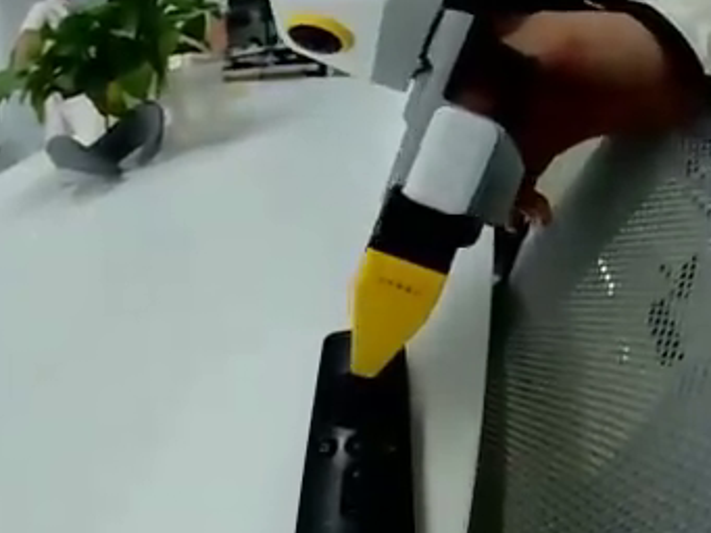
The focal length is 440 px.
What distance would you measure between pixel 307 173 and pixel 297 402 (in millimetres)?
308

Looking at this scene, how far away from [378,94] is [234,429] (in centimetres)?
94.1

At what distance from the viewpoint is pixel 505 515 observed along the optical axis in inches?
5.72

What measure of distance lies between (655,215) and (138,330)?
10.43 inches

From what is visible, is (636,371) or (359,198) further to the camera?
(359,198)

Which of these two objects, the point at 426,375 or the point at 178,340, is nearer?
the point at 426,375

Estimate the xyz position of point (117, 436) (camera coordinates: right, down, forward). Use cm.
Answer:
(-10.7, 6.9, 16.4)

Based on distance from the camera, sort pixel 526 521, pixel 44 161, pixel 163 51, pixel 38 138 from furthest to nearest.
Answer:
pixel 38 138 > pixel 44 161 > pixel 163 51 > pixel 526 521

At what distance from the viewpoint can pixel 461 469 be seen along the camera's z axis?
0.479 feet

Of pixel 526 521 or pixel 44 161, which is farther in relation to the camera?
pixel 44 161

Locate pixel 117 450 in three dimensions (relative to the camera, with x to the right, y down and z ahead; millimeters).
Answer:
(-104, 73, 157)

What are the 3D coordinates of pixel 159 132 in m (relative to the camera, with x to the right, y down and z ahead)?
(-0.267, -0.203, 0.560)

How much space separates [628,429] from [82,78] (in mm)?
703

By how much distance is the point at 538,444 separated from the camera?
154 millimetres

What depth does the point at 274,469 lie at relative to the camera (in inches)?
5.94

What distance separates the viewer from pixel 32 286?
0.289 meters

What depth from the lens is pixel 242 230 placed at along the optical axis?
0.335 m

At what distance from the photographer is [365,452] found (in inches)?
5.38

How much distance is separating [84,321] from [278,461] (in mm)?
173

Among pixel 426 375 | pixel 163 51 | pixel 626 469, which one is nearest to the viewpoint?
pixel 626 469

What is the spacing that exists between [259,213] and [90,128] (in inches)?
16.88

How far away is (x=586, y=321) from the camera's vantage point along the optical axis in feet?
0.547

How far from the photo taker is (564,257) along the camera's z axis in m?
0.200
